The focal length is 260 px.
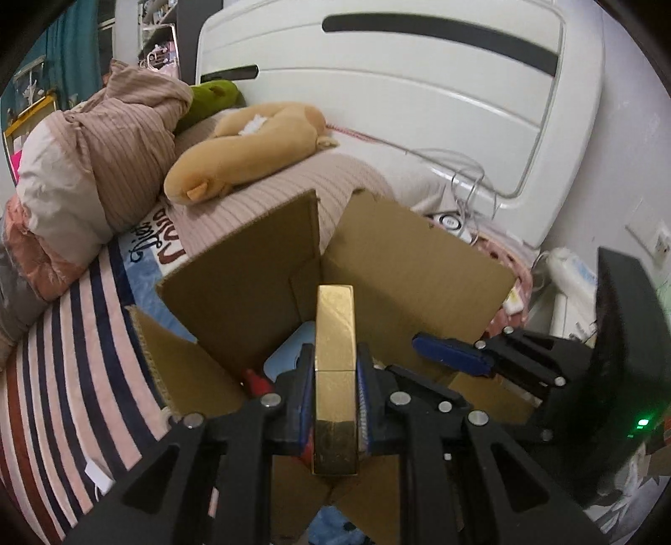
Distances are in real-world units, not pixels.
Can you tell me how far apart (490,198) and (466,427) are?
18.37 inches

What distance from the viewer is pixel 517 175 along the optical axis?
1.118 ft

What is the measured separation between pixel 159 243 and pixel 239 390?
1.212 feet

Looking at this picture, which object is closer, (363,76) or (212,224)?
(212,224)

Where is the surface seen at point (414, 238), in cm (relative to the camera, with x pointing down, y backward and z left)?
(-3.3, -17.8, -5.8)

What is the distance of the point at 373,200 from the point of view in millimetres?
195

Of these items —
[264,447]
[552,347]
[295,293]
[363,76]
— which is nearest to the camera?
[264,447]

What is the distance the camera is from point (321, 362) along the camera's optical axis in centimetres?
10.6

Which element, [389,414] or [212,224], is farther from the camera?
[212,224]

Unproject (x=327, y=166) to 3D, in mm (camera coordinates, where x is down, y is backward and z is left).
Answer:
(-177, -362, 11)

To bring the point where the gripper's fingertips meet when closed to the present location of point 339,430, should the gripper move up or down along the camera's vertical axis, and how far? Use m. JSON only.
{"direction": "down", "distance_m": 0.024}

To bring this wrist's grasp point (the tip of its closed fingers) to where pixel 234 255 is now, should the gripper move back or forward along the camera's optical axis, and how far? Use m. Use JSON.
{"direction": "forward", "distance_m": 0.028}

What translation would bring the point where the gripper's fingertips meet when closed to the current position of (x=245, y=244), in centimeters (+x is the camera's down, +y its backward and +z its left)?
(-6.0, -3.1, 5.8)

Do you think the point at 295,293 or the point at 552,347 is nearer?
the point at 552,347

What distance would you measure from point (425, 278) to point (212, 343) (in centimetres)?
17.2

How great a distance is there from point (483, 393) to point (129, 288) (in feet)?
1.67

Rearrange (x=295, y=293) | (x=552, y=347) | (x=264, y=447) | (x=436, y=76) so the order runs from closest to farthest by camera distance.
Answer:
(x=264, y=447), (x=552, y=347), (x=295, y=293), (x=436, y=76)

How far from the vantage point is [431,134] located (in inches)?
16.33

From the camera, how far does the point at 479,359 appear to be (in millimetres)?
137

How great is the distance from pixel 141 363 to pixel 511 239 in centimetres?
62.5

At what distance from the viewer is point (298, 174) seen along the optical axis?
1.179 feet

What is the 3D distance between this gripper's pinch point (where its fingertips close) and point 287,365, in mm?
130

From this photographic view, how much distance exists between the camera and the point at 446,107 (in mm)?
363

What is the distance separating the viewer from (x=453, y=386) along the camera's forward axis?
152 millimetres

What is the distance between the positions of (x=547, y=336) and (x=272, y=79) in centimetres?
86.6

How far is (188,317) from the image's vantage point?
6.10 inches

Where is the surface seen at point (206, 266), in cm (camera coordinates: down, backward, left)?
(-1.1, -14.7, 8.1)
